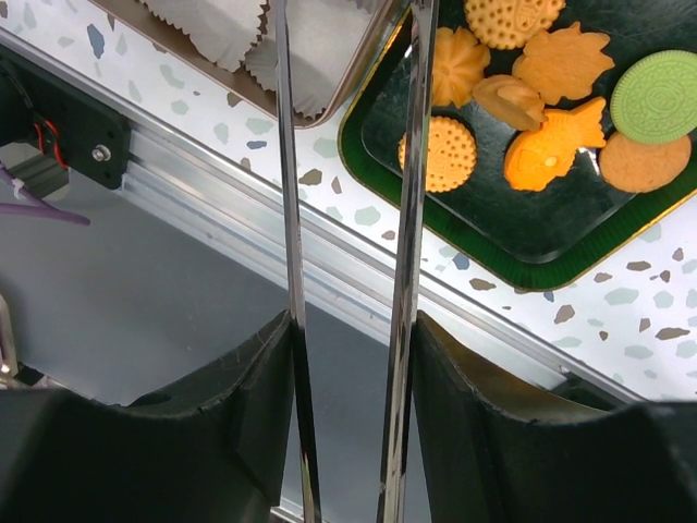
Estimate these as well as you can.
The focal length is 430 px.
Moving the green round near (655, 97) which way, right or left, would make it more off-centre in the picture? Right.
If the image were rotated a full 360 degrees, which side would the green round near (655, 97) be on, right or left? Right.
